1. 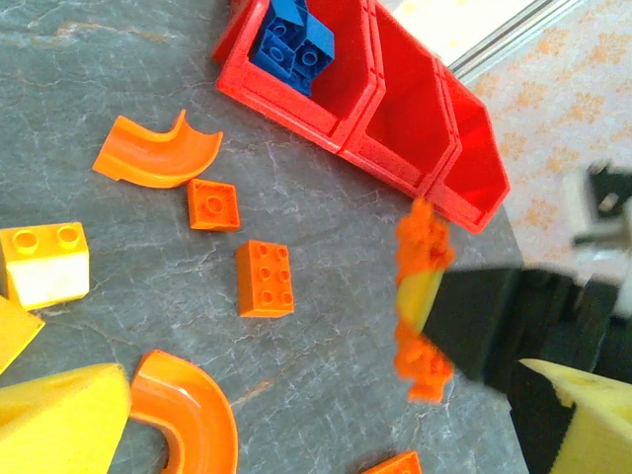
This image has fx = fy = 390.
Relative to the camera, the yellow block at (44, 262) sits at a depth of 168 millimetres.
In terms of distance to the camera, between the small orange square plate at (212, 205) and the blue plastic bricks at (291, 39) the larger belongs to the blue plastic bricks.
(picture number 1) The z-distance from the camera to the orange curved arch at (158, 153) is 244 millimetres.
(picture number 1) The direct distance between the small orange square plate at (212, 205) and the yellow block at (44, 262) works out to 112 millimetres.
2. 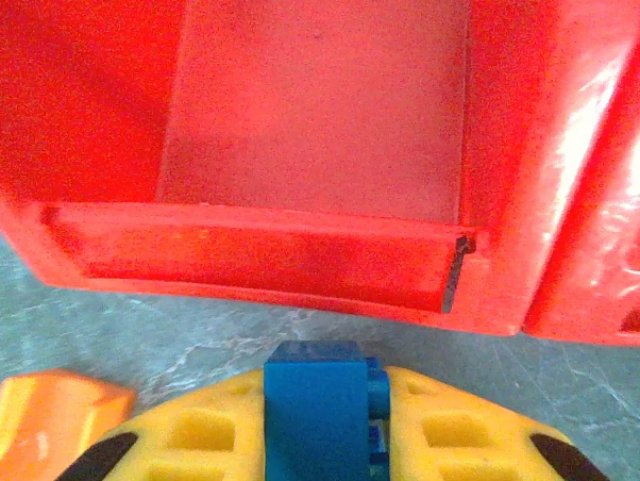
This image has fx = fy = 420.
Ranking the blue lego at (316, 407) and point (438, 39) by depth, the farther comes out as point (438, 39).
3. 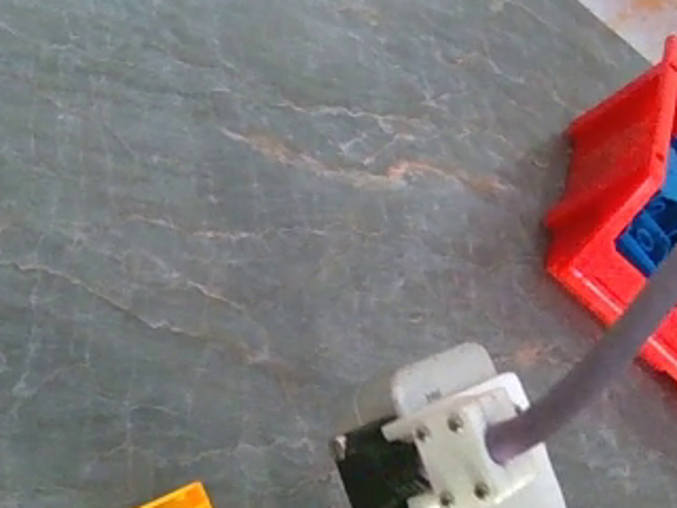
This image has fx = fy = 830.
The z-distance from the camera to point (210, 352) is 310 millimetres.
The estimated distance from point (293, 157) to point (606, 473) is 225 millimetres.
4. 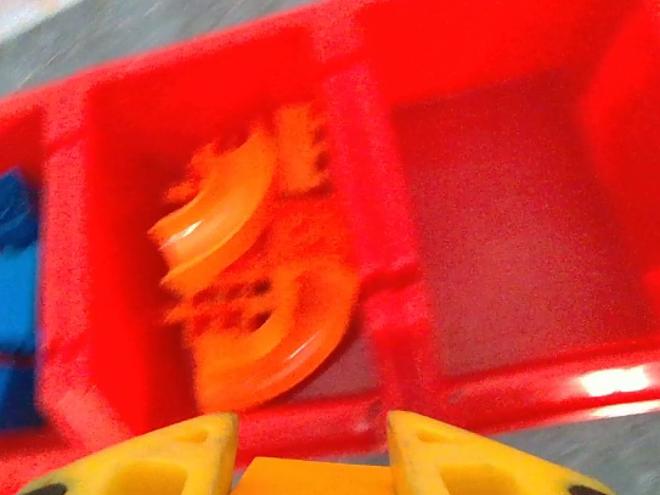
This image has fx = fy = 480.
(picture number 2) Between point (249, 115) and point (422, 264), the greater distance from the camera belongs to point (249, 115).
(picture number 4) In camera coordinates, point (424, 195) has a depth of 245 millimetres.
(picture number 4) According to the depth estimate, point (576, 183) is 232 millimetres from the camera.
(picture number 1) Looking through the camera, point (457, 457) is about 345 millimetres away.
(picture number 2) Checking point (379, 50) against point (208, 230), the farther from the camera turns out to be point (379, 50).
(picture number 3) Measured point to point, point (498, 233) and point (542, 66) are 168 millimetres apart.
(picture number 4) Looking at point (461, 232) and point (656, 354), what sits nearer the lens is point (656, 354).
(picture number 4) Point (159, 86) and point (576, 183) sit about 201 millimetres from each other.
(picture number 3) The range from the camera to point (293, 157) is 382 millimetres.
